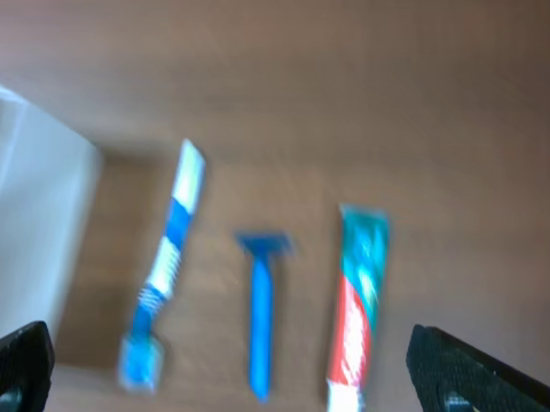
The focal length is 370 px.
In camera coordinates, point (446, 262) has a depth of 27.7 centimeters.
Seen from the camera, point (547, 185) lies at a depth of 28.4 centimeters.
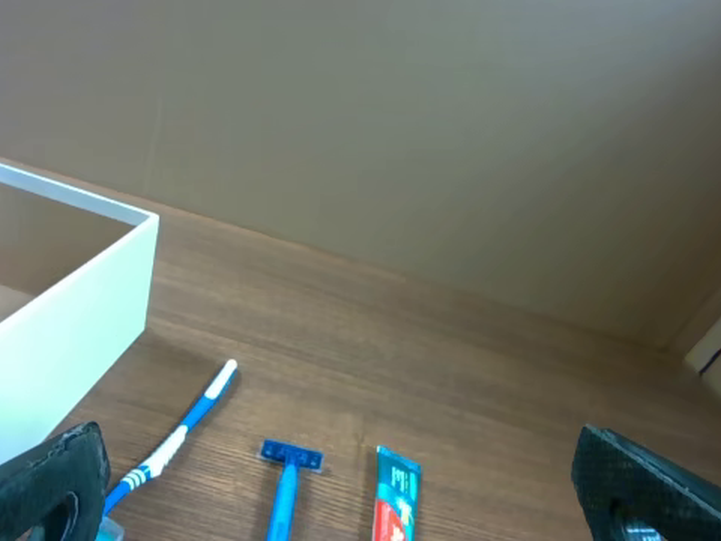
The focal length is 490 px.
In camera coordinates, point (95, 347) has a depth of 30.4 centimeters.
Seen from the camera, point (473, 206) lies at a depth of 60.5 centimeters.
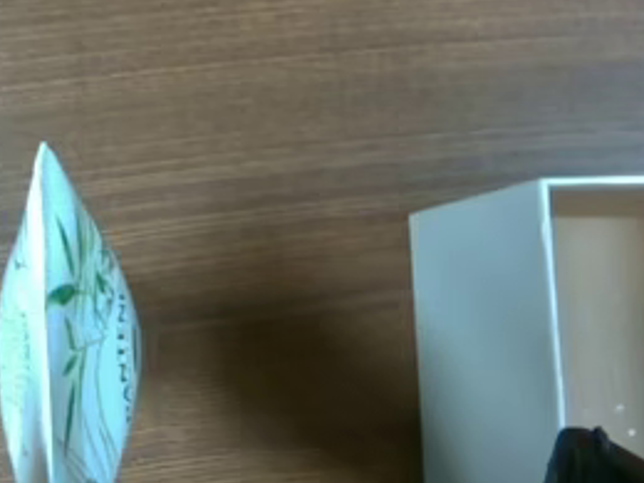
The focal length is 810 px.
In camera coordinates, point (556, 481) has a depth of 10.3 centimeters.
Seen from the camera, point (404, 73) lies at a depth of 37.0 centimeters.
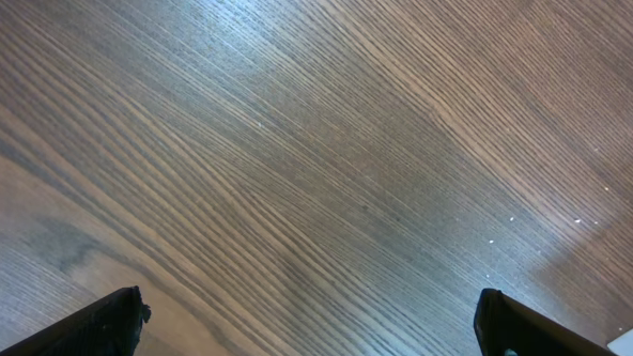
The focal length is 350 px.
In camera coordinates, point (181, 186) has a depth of 25.5 centimeters.
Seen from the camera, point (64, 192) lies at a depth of 25.7 centimeters.
